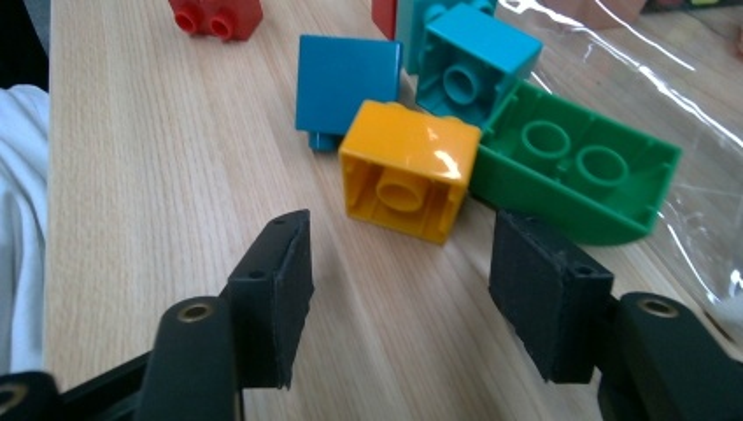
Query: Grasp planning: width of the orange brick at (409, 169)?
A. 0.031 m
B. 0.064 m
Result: A
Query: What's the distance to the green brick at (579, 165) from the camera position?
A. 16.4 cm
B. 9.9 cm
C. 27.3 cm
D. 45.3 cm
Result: B
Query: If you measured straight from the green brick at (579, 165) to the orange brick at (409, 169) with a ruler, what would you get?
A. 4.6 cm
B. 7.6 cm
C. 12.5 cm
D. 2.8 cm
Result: A
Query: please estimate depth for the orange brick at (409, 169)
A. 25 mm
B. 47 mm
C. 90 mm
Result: C
